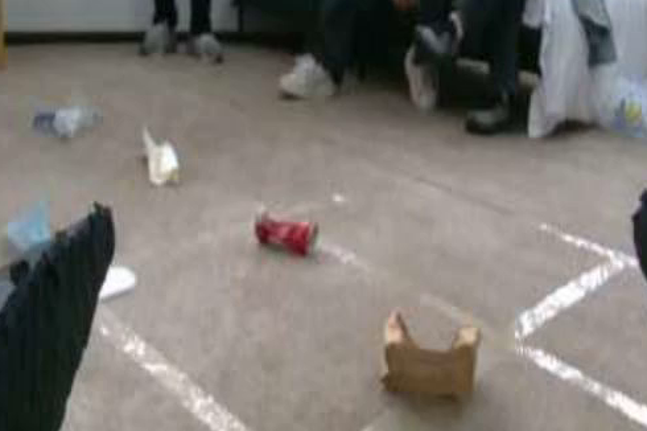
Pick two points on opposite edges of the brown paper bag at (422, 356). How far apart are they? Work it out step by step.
Actual size ≈ 13.6 cm
Endpoints: (384, 351), (475, 365)
Size in pixels = sqrt((475 - 384)^2 + (365 - 351)^2) = 92 px
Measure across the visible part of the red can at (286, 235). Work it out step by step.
Actual size ≈ 14.0 cm
Endpoints: (252, 229), (316, 241)
Size in pixels = sqrt((316 - 252)^2 + (241 - 229)^2) = 65 px
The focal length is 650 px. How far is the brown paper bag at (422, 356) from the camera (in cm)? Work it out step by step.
Distance from the camera = focal length * actual size / size in pixels = 650 * 13.6 / 92 = 96.1 cm
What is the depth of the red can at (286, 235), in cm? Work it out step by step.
Distance from the camera = focal length * actual size / size in pixels = 650 * 14.0 / 65 = 140.0 cm
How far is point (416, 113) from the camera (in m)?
2.754
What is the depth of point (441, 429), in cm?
92.4
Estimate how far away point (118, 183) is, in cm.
161.0
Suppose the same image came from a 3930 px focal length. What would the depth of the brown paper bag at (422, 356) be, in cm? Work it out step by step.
Distance from the camera = focal length * actual size / size in pixels = 3930 * 13.6 / 92 = 581.0 cm
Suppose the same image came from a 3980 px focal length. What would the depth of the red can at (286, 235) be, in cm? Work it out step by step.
Distance from the camera = focal length * actual size / size in pixels = 3980 * 14.0 / 65 = 857.2 cm
